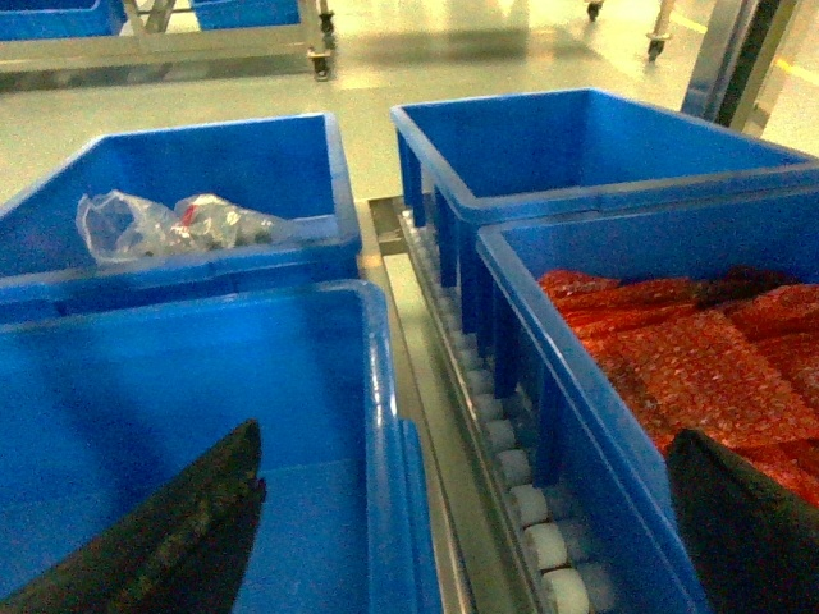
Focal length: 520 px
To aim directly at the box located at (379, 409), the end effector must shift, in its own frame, down.
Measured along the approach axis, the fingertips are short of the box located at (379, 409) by 0.111 meters.
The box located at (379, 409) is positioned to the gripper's left.
